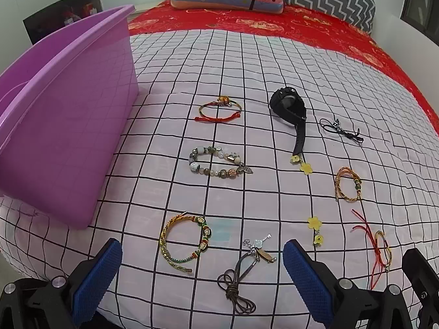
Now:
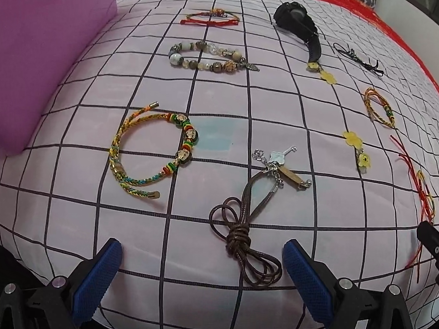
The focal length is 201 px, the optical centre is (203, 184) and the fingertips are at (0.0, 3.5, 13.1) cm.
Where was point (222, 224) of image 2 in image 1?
[224, 282]
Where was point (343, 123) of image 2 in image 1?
[310, 210]
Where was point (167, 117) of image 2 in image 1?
[192, 219]
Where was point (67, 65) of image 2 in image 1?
[109, 157]
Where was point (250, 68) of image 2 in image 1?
[246, 172]
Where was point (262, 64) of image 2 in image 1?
[256, 166]
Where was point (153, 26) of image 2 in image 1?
[174, 121]
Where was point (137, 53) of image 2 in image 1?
[165, 157]
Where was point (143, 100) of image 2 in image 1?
[175, 204]
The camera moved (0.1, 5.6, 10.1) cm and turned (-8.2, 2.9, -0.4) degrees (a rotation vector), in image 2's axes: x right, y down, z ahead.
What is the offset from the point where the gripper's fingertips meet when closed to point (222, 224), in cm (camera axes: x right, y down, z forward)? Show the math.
In image 1: (224, 282)
Lens distortion: too large to triangulate
Estimated depth ≈ 11.6 cm
Right of the camera = (x - centre x) × depth / focal length = (222 - 203) × 11.6 / 201 = 1.1 cm
Down from the camera = (y - centre y) × depth / focal length = (224 - 184) × 11.6 / 201 = 2.3 cm
Offset = (right, down, depth) - fingertips = (1.1, 2.3, 11.6) - (0.0, 3.5, 13.1) = (1.1, -1.2, -1.5) cm
Is that point where the fingertips would close? maybe
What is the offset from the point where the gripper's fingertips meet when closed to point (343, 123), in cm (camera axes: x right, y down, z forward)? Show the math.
In image 1: (310, 210)
Lens distortion: too large to triangulate
Estimated depth ≈ 14.3 cm
Right of the camera ≈ 12.7 cm
Down from the camera ≈ -5.5 cm
Offset = (right, down, depth) - fingertips = (12.7, -5.5, 14.3) - (0.0, 3.5, 13.1) = (12.7, -9.0, 1.2) cm
Is that point where the fingertips would close? no
